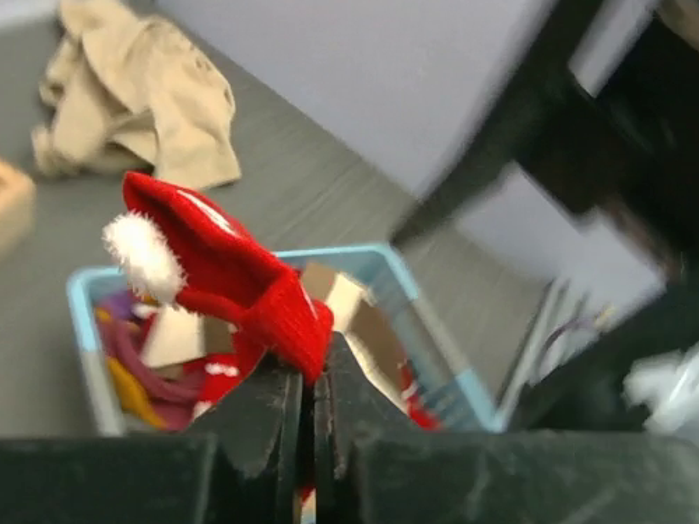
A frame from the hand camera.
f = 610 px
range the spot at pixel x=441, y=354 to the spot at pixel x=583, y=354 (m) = 0.333
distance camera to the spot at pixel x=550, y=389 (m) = 0.203
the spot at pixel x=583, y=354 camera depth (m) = 0.198
